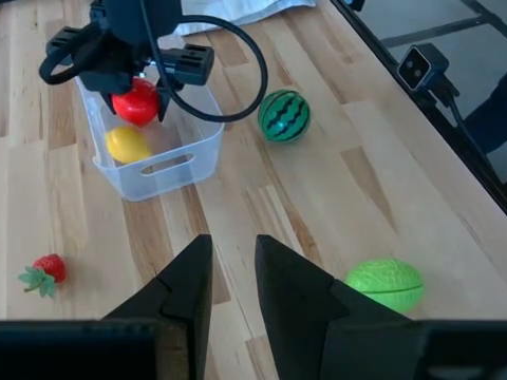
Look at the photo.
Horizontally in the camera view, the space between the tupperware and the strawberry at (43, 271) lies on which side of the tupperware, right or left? left
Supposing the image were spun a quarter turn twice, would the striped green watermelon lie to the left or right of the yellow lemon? left
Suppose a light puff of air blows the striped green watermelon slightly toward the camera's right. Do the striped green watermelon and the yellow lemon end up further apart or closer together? further apart
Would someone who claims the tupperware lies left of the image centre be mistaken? no
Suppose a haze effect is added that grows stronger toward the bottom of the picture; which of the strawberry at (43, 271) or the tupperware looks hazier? the strawberry
